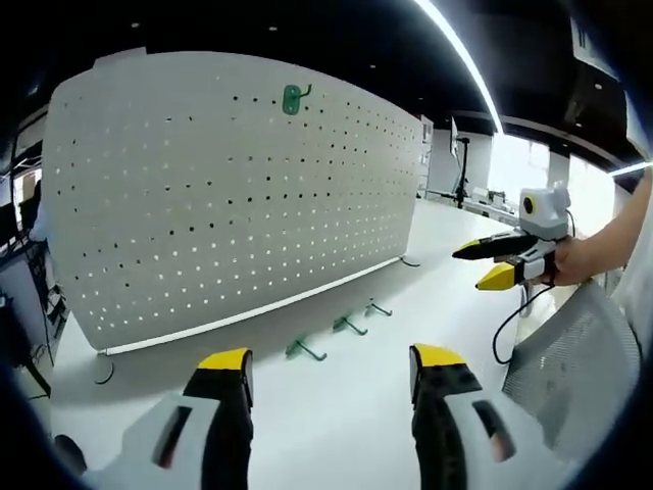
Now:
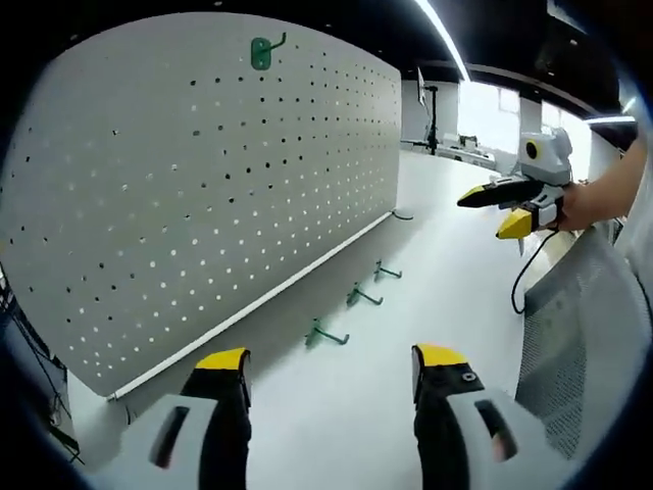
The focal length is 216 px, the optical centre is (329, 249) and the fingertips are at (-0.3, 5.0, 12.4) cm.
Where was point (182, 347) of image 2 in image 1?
[181, 330]
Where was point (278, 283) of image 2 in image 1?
[277, 299]
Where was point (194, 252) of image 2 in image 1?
[211, 254]
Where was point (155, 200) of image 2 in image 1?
[188, 204]
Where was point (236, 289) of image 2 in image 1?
[239, 294]
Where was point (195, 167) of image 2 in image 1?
[224, 186]
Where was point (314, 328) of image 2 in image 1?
[297, 342]
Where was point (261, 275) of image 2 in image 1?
[264, 288]
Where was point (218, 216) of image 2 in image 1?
[237, 230]
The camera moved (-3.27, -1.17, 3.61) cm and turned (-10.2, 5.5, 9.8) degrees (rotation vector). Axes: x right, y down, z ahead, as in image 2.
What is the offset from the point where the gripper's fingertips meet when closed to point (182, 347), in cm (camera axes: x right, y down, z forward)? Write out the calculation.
Same point in image 1: (181, 330)
Lens distortion: too large to triangulate
Estimated depth ≈ 20.2 cm
Right of the camera ≈ -18.4 cm
Down from the camera ≈ 12.2 cm
From the fingertips = (right, down, depth) − fingertips = (-18.4, 12.2, 20.2) − (-0.3, 5.0, 12.4) = (-18.1, 7.2, 7.8) cm
Between the fingers? no
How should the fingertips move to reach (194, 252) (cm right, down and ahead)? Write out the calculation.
Same point in image 1: (211, 254)
Lens distortion: too large to triangulate
Estimated depth ≈ 19.2 cm
Right of the camera ≈ -14.0 cm
Down from the camera ≈ 0.3 cm
From the fingertips = (right, down, depth) − fingertips = (-14.0, 0.3, 19.2) − (-0.3, 5.0, 12.4) = (-13.7, -4.7, 6.8) cm
Between the fingers? no
